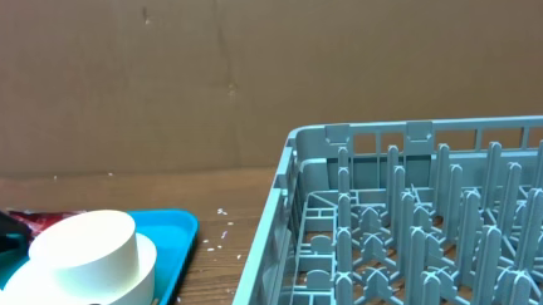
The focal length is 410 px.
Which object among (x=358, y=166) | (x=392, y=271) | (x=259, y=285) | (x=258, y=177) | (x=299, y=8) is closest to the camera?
(x=259, y=285)

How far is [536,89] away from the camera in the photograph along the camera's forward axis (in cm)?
56.0

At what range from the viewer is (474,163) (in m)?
0.452

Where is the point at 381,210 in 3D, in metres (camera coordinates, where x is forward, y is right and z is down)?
(0.453, 0.126, 0.066)

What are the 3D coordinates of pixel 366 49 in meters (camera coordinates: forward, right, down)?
(0.567, 0.133, -0.143)

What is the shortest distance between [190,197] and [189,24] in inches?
9.44

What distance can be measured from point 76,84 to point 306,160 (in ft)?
1.255

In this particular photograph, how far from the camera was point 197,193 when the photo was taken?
0.583 metres

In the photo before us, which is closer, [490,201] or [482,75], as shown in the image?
[490,201]

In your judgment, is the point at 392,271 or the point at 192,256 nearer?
the point at 392,271

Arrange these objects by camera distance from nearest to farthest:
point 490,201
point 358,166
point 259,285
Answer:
point 259,285
point 490,201
point 358,166

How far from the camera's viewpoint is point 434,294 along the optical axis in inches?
8.87

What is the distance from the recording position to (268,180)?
0.602 meters

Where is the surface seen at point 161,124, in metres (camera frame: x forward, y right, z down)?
(0.651, -0.169, -0.042)

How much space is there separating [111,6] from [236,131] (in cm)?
24.1

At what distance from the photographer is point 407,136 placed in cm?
47.1

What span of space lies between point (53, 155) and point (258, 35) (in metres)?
0.400

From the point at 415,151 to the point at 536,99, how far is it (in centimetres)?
24.3

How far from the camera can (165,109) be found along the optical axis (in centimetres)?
64.0

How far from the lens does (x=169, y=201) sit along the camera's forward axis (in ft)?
1.875

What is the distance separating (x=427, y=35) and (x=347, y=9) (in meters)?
0.116

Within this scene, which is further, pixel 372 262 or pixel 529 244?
pixel 372 262

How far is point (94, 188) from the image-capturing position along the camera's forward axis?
642 mm
